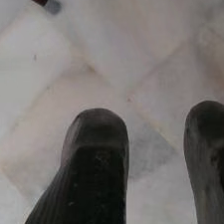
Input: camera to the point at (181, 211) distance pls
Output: 676 millimeters
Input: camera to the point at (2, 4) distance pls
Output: 819 millimeters
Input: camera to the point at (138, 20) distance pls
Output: 768 millimeters
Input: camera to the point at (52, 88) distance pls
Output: 758 millimeters
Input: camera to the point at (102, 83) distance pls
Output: 747 millimeters
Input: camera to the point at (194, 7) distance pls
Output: 764 millimeters
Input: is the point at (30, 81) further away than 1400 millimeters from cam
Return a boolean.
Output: false
